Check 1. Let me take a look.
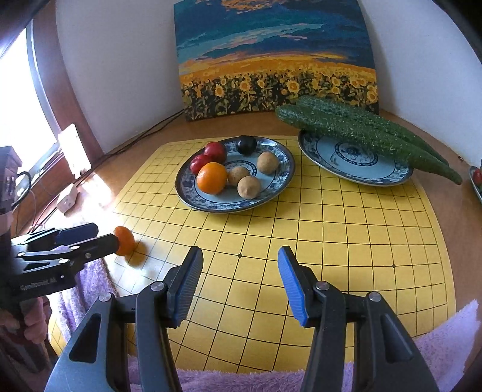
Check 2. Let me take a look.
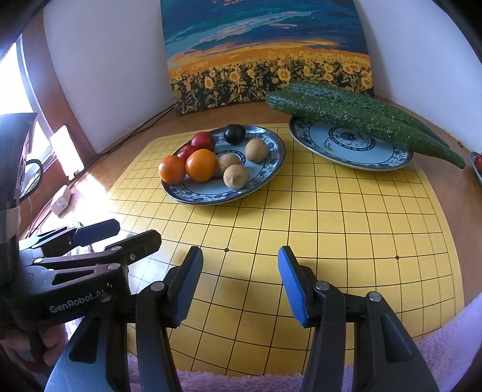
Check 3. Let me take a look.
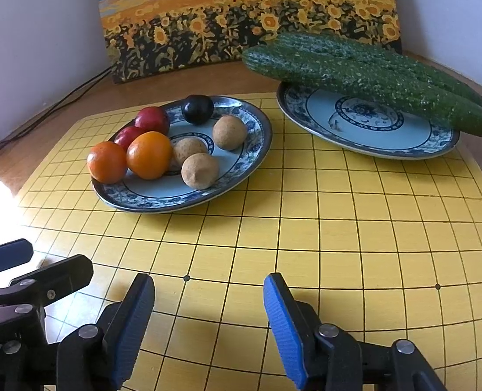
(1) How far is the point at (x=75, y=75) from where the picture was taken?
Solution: 42.9cm
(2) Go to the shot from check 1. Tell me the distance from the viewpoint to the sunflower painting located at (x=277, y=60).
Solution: 32.0cm
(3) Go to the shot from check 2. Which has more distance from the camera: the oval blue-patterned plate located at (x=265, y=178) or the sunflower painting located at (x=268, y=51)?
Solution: the sunflower painting
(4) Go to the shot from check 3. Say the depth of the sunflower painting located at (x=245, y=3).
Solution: 33.3cm
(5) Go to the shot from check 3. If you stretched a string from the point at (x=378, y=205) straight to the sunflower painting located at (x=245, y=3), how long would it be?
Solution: 35.2cm
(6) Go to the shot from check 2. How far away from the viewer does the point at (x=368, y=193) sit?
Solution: 14.9cm
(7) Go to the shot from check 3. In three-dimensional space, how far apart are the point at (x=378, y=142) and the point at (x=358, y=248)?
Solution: 9.7cm
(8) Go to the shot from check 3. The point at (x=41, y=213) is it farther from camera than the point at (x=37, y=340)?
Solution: yes
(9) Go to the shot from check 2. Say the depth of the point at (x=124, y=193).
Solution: 23.4cm
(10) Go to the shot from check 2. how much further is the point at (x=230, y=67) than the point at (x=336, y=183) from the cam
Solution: 16.8cm
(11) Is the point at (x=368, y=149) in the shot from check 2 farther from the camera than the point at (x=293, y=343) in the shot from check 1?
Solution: yes
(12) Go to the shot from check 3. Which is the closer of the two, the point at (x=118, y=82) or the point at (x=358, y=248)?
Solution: the point at (x=358, y=248)
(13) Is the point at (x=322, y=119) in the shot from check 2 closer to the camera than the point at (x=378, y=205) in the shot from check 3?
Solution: no
